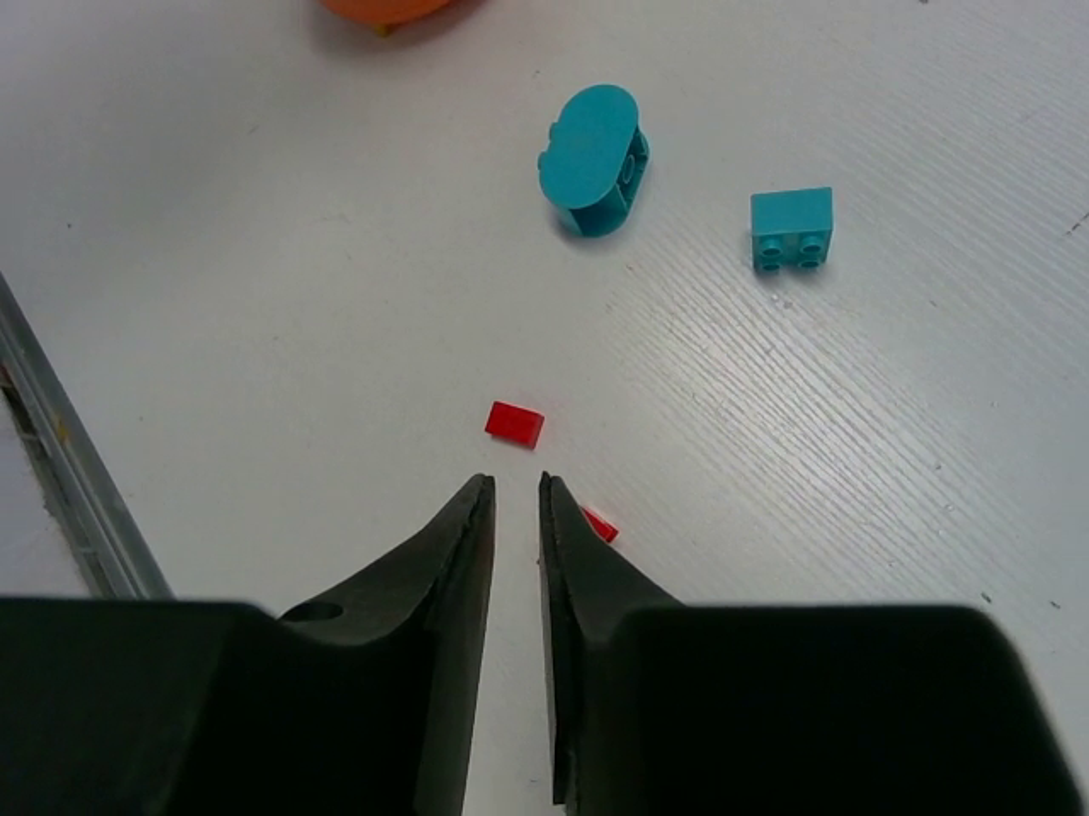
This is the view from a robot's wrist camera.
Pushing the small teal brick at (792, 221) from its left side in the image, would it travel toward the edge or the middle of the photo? The edge.
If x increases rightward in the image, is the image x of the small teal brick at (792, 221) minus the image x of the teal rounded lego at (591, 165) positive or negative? Positive.
